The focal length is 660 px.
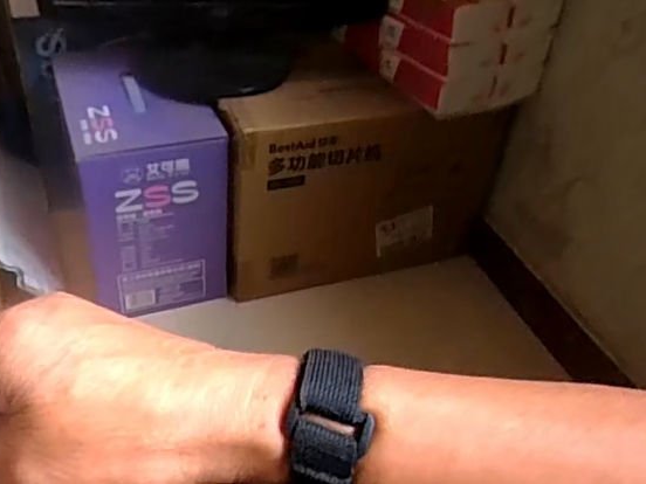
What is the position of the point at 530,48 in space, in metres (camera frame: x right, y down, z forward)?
(0.272, -0.254, 0.880)

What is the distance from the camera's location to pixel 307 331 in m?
1.123

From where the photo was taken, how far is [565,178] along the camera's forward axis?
3.021 ft

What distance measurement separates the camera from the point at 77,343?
22.0 centimetres

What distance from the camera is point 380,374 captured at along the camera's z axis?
23.3cm

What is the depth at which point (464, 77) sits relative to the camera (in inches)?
33.99

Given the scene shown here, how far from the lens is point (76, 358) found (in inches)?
8.48

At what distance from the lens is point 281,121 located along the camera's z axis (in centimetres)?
84.0

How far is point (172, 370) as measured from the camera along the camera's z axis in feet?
0.726

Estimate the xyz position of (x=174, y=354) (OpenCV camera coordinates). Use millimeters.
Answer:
(-51, 39, 227)

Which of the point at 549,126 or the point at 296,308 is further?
the point at 296,308

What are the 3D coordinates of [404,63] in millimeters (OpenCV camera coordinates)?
(110, -242, 904)

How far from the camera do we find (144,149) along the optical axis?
793 mm

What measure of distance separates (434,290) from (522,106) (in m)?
0.315

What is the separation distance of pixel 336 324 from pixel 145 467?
0.910 meters

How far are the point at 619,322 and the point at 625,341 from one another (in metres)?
0.026

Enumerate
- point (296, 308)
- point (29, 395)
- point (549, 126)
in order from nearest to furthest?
point (29, 395) → point (549, 126) → point (296, 308)

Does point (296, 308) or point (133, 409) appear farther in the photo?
point (296, 308)

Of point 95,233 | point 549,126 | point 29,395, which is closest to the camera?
point 29,395

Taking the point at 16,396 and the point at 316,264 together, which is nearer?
the point at 16,396

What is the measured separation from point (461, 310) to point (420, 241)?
5.00 inches

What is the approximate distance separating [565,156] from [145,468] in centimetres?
82.6

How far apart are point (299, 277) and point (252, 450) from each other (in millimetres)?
788
